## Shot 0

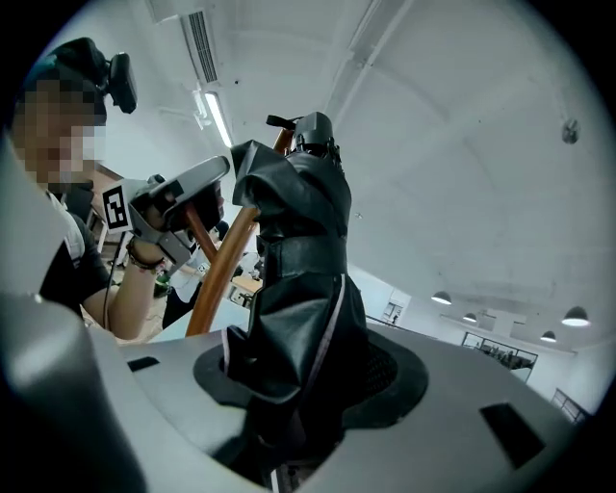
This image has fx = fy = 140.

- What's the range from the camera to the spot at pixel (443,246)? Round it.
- approximately 2.7 metres
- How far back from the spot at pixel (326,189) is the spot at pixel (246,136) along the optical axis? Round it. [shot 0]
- approximately 2.3 metres
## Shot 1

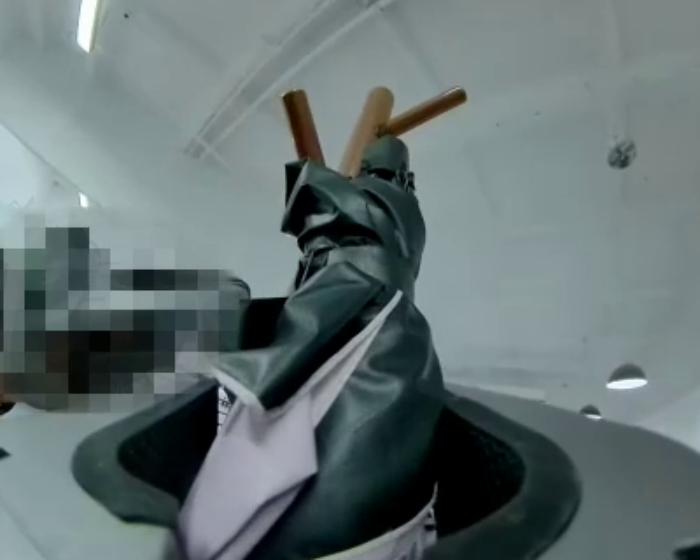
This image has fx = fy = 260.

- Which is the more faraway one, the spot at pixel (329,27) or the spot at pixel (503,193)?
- the spot at pixel (503,193)
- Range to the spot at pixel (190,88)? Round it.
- approximately 2.0 metres
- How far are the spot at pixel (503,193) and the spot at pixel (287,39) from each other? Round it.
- approximately 2.4 metres
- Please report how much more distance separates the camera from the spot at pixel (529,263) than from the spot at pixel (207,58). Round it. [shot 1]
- approximately 1.5 metres
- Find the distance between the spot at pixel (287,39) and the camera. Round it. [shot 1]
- approximately 1.4 metres
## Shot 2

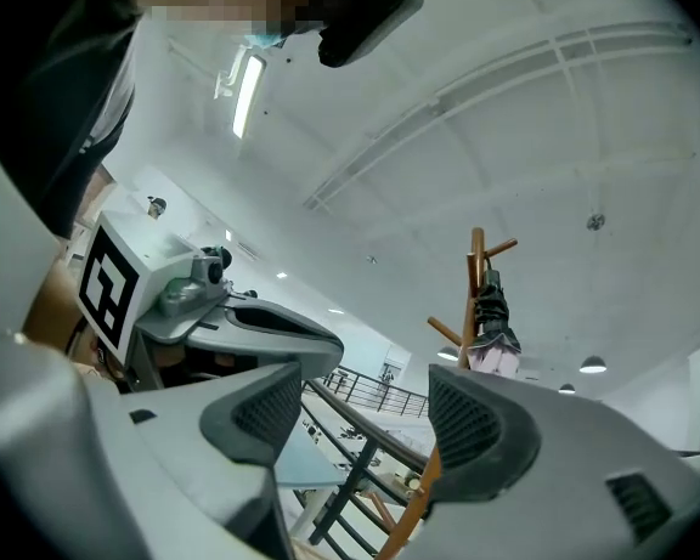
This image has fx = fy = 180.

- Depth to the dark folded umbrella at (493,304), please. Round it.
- approximately 0.3 metres
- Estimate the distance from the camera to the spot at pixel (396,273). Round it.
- approximately 4.3 metres
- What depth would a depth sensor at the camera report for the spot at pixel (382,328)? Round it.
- approximately 4.6 metres
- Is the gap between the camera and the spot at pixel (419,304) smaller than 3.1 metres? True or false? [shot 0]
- false
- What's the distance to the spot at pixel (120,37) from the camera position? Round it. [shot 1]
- approximately 1.4 metres
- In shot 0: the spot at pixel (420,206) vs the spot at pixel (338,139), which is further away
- the spot at pixel (420,206)
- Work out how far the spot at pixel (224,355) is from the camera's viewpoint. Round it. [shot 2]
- approximately 0.1 metres
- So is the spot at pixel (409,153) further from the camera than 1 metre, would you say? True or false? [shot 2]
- true
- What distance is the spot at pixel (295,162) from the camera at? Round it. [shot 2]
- approximately 2.7 metres
